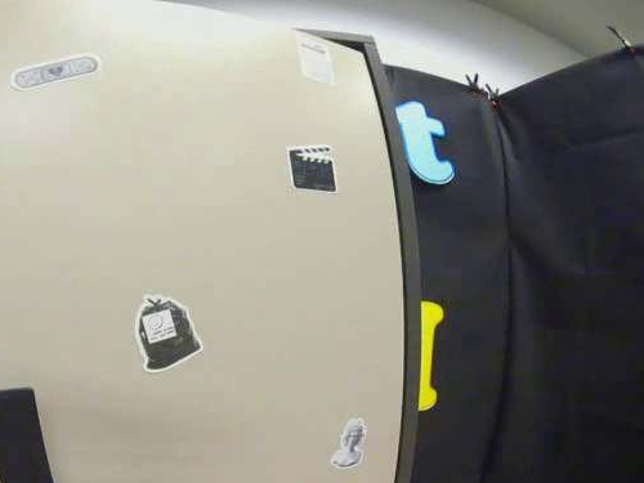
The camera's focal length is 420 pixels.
distant one of point [450, 121], the shoe cabinet door seen at [175, 241] = Point [450, 121]
distance camera to point [392, 86] = 111.1 centimeters
point [193, 457] z distance from camera = 24.8 centimeters
point [522, 142] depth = 115.8 centimeters
depth reading for point [417, 124] = 110.4 centimeters
point [419, 211] depth estimate = 105.5 centimeters
